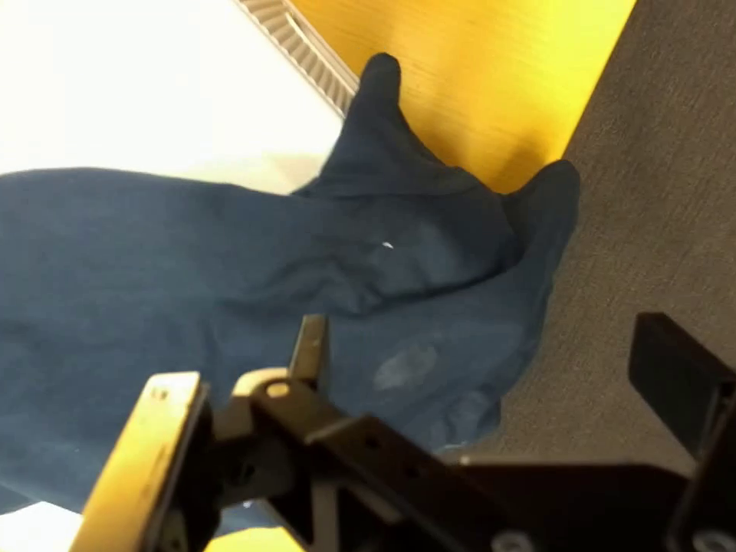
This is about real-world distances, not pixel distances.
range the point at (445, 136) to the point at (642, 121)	942 millimetres
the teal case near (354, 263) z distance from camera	Teal case not visible
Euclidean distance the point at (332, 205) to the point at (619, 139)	1105 millimetres
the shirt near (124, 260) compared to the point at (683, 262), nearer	The shirt near (124, 260)
